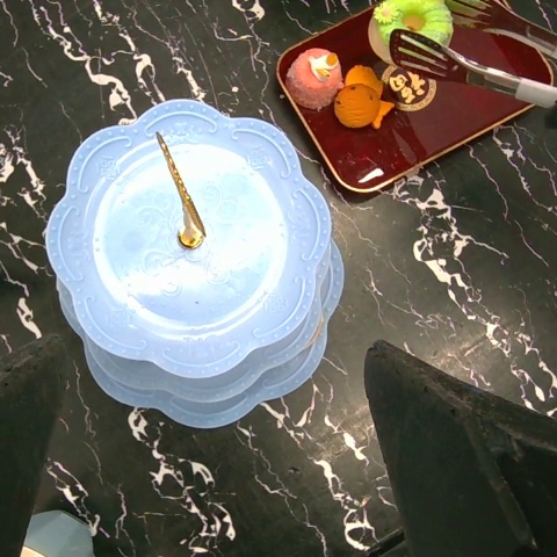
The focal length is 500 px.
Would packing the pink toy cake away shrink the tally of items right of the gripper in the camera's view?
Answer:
Yes
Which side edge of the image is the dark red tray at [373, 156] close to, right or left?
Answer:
Right
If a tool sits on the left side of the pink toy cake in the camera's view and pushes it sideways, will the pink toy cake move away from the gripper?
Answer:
Yes
